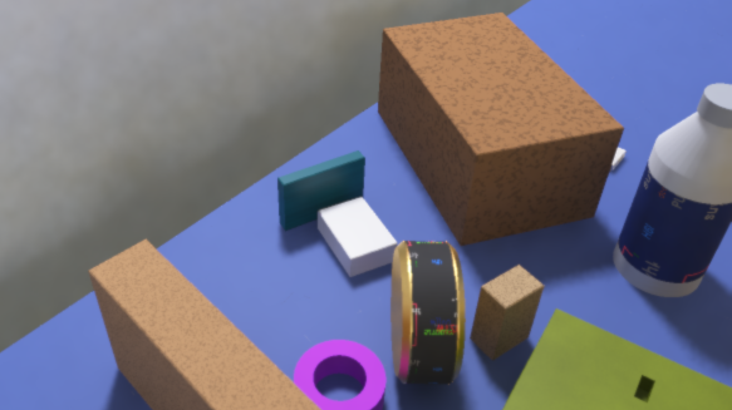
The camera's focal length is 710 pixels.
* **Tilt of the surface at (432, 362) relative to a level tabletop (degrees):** 82°
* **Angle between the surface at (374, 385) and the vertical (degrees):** 90°
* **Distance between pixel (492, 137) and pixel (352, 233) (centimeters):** 12.1 cm
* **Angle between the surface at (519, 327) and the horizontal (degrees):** 90°
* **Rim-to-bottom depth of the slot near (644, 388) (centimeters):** 1.1 cm
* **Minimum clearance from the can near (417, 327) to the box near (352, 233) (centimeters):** 3.6 cm
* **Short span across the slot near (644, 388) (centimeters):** 0.7 cm
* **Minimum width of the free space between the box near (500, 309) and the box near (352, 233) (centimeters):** 8.2 cm
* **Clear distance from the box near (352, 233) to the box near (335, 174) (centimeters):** 0.9 cm
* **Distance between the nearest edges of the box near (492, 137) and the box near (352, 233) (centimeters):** 5.2 cm
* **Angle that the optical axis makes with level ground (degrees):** 42°
